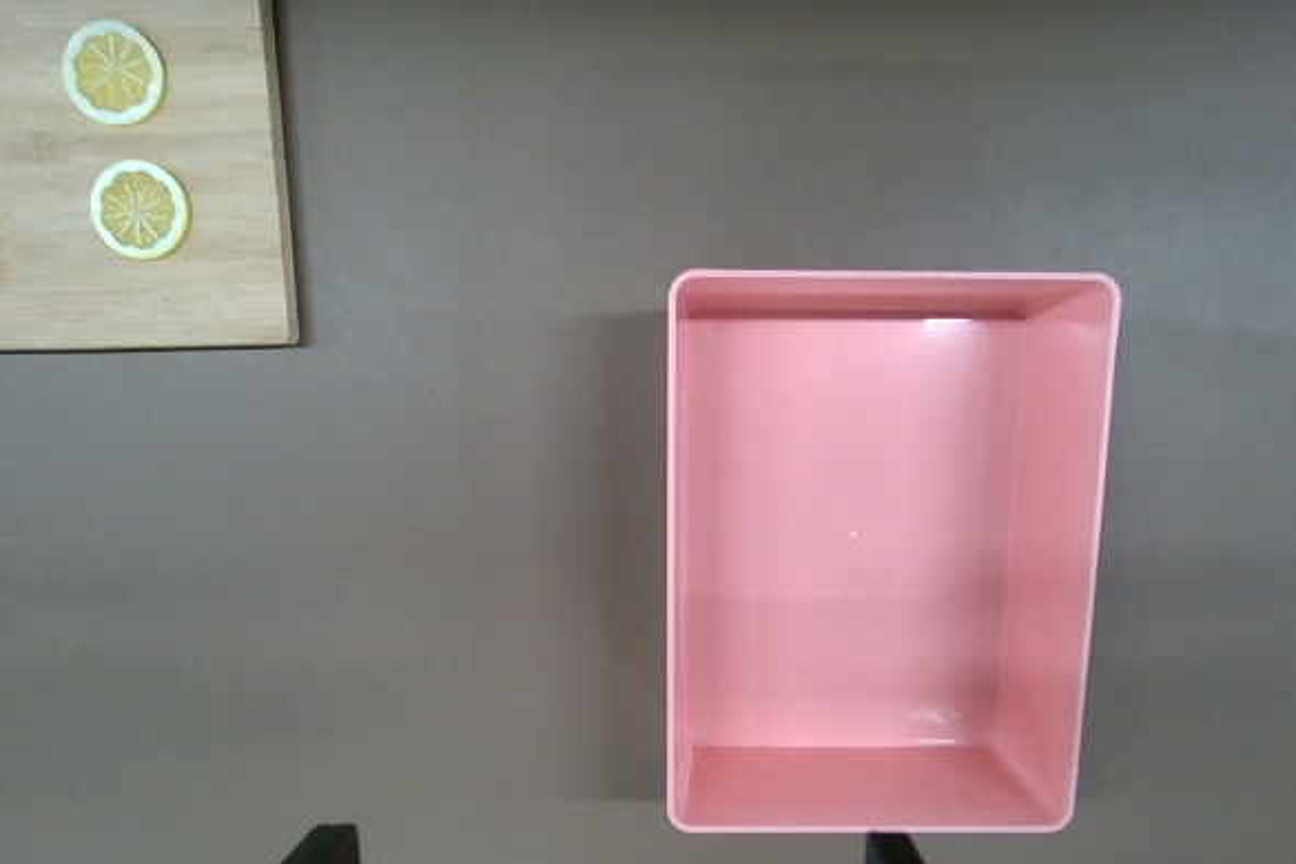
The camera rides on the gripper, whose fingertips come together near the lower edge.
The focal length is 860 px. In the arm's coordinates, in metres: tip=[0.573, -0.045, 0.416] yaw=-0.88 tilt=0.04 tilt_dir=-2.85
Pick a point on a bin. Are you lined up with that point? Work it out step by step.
Bin: at (672, 554)
Going straight down, the gripper lands at: (663, 531)
Error right in the image ≈ 0.007 m
Error up in the image ≈ 0.002 m
Image right, in the arm's axes = (cos(yaw), sin(yaw)) = (cos(-0.88), sin(-0.88)) = (0.637, -0.771)
Image up, in the arm's axes = (-sin(yaw), cos(yaw)) = (0.771, 0.637)
Move = error right × image right + error up × image up = 0.007 × (0.637, -0.771) + 0.002 × (0.771, 0.637) = (0.006, -0.004) m
New position = tip + move = (0.573, -0.045) + (0.006, -0.004) = (0.579, -0.049) m
Distance to move = √(0.006² + (-0.004)²) = 0.007 m
Lined up (within 0.02 m)? 0.007 < 0.02, so yes
